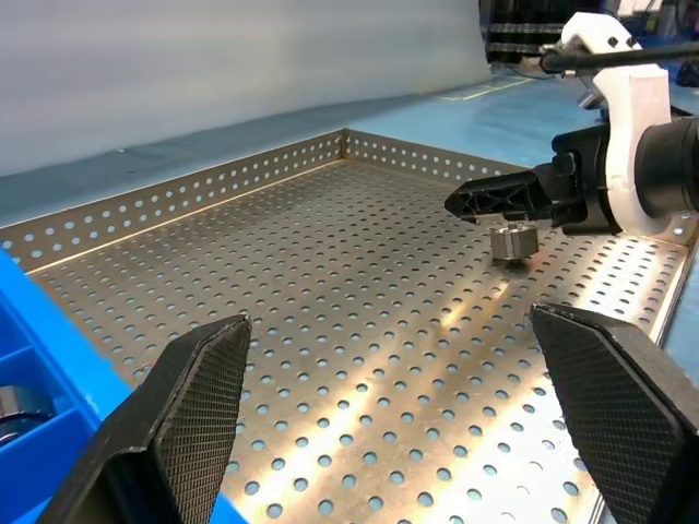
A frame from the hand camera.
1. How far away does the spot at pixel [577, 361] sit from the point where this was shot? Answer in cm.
8.6 cm.
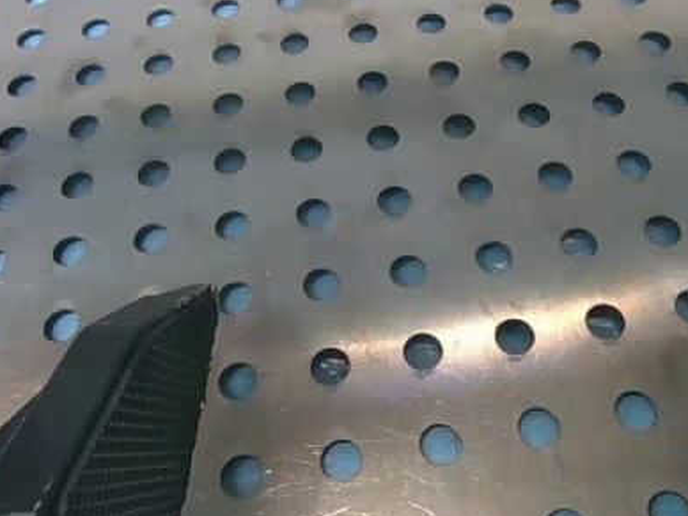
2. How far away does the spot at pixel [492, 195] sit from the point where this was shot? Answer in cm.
13.4 cm.
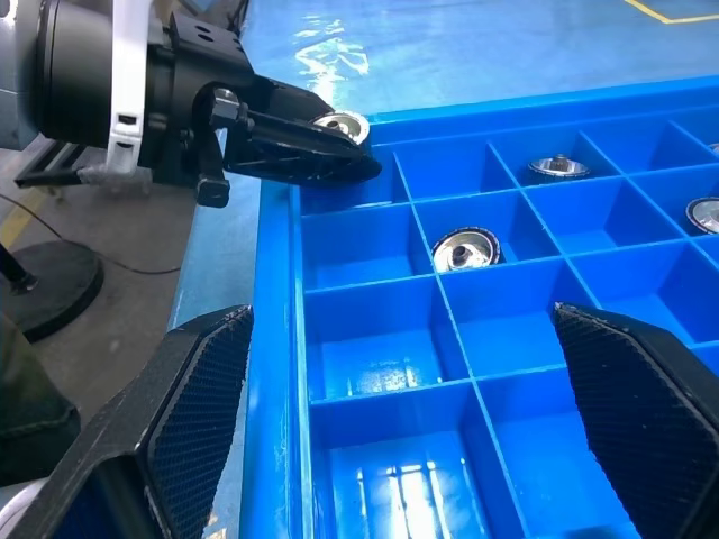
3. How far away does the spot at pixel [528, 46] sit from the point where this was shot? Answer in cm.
51.0 cm.
